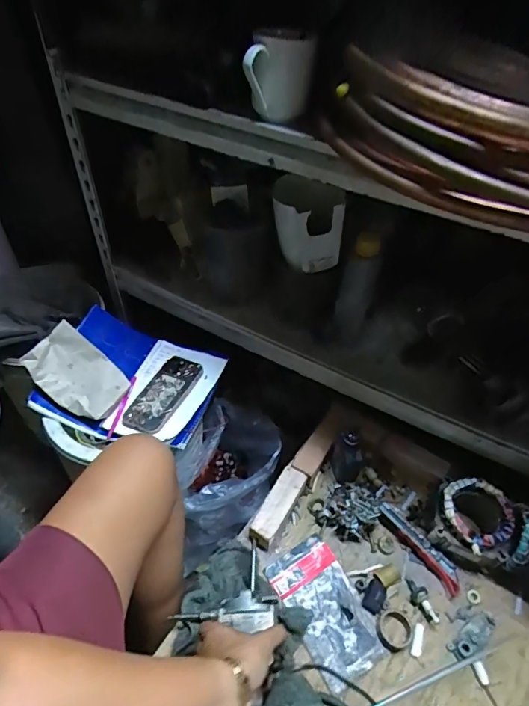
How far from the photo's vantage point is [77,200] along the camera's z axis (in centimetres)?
82.6

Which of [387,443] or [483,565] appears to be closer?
[483,565]

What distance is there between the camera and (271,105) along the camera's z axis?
55.6cm

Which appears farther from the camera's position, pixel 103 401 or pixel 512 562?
pixel 103 401

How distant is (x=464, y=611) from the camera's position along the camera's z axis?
60.9 centimetres

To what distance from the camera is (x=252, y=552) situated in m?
0.631

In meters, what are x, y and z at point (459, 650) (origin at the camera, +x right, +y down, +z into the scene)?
(0.260, 0.395, 0.571)

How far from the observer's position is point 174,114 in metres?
0.591

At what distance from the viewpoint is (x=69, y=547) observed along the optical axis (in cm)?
46.4

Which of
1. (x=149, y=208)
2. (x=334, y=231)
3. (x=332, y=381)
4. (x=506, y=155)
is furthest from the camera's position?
(x=149, y=208)

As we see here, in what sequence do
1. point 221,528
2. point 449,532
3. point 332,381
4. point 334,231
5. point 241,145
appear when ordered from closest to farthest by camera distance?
point 241,145 → point 449,532 → point 334,231 → point 332,381 → point 221,528

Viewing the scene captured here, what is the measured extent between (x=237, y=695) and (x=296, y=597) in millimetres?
234

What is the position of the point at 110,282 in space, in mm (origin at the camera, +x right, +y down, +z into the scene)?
(-356, -163, 992)

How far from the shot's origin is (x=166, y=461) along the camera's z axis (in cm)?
60.1

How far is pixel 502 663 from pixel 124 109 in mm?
910

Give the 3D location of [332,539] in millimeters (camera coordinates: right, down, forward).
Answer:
(106, 292, 672)

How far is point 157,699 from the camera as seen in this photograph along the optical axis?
31.8 centimetres

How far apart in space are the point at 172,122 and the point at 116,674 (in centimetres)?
61.5

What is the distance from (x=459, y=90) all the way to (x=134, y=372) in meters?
0.690

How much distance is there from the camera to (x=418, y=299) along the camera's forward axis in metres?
0.830

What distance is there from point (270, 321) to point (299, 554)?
16.97 inches

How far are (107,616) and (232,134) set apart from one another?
57.6cm

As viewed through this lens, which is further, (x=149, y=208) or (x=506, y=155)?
(x=149, y=208)
